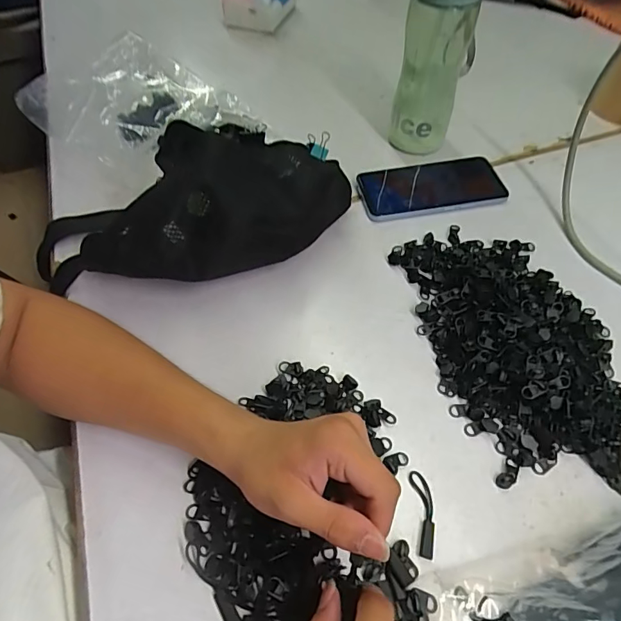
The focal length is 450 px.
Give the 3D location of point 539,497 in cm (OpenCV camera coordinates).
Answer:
(17.0, 13.9, 33.5)

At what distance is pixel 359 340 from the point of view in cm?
40.8

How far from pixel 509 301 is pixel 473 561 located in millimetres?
215

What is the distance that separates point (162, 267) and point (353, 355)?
18.5 cm

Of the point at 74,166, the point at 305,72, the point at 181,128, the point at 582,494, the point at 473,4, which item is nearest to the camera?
the point at 582,494

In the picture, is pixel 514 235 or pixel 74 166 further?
pixel 74 166

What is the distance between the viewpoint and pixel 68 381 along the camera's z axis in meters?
0.314

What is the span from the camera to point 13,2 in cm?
122.8

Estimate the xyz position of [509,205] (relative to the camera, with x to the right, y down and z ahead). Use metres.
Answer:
(0.224, -0.118, 0.505)

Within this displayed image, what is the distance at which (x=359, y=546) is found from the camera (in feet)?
0.757

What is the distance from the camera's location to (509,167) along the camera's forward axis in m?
0.544

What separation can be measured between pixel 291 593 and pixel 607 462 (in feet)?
0.824

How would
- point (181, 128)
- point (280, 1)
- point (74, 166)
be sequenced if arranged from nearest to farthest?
point (181, 128)
point (74, 166)
point (280, 1)

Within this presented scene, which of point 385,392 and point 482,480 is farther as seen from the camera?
point 385,392

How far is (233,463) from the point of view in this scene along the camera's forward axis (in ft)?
0.911

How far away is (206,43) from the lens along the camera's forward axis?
0.801 metres

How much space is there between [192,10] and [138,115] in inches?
15.67

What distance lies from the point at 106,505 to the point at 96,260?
213mm

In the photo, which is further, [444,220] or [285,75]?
[285,75]

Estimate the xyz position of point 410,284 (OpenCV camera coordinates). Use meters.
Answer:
(0.099, -0.026, 0.444)

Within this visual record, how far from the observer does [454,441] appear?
35.9cm

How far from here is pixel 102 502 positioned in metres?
0.327

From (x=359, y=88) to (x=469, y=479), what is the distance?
57.2 cm
